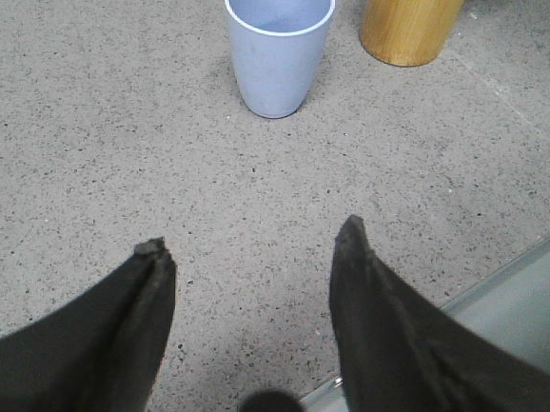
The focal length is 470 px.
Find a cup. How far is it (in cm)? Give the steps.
Pixel: (281, 4)
Opposite edges: (230, 40), (324, 40)
Apparent size = 324 - 230 = 94 px
Actual size: about 6.8 cm
Distance from the camera = focal length * actual size / apparent size = 470 * 6.8 / 94 = 34.0 cm
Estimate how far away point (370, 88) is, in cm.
42.9
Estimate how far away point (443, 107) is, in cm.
41.8
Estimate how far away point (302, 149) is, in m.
0.390
